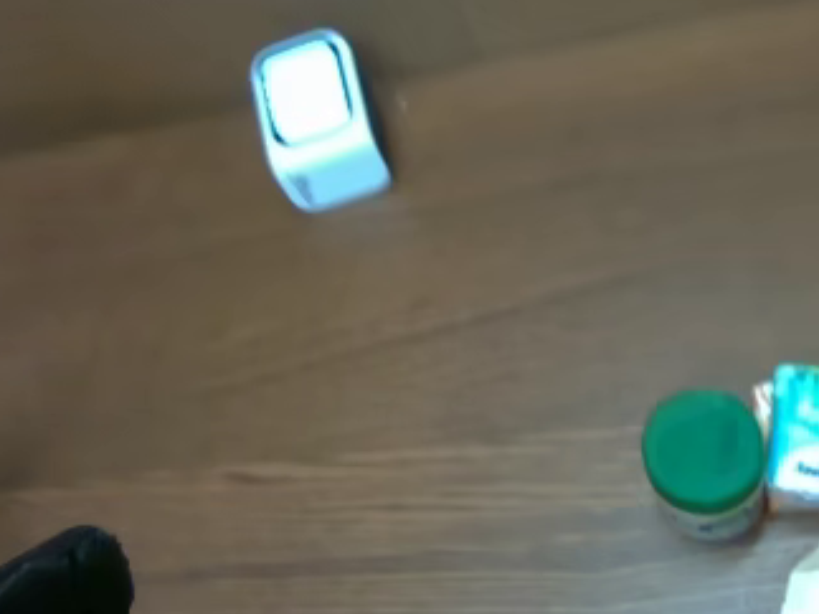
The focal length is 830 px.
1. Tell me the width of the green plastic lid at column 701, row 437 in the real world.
Approx. 6.3 centimeters
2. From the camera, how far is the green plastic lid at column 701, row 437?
Approx. 44.7 centimeters
